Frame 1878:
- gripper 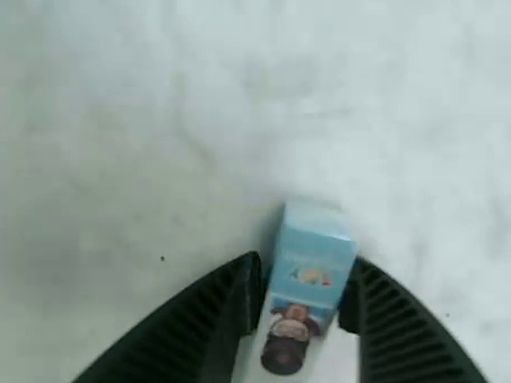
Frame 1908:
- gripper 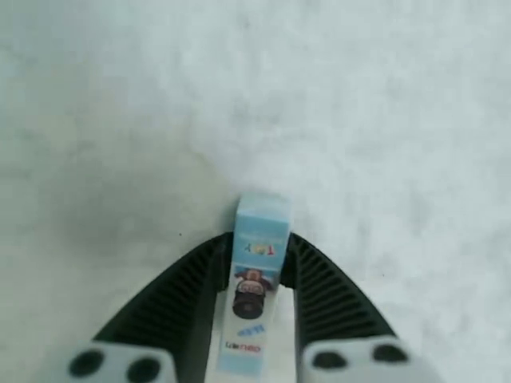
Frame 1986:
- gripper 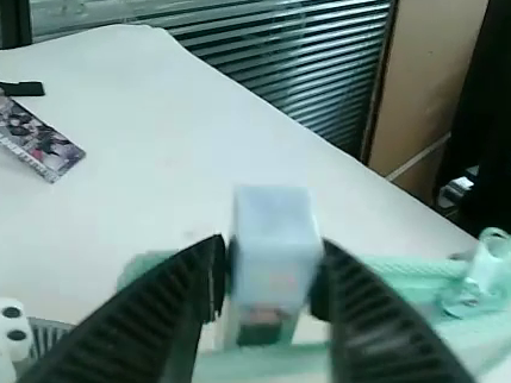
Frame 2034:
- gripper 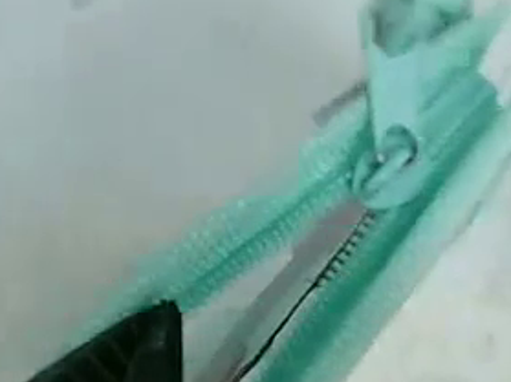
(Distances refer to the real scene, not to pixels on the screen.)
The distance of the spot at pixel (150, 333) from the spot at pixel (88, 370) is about 1.2 cm.
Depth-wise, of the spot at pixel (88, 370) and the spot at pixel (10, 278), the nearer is the spot at pixel (88, 370).
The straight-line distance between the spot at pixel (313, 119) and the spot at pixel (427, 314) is 9.1 cm.
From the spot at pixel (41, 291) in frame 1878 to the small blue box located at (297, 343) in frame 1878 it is 8.0 cm.
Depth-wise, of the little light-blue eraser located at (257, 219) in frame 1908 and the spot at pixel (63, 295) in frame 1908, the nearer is the little light-blue eraser located at (257, 219) in frame 1908.
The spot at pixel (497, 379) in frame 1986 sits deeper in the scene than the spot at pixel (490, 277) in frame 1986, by 15.5 cm.
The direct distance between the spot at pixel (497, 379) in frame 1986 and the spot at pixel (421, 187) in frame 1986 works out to 118.9 cm.
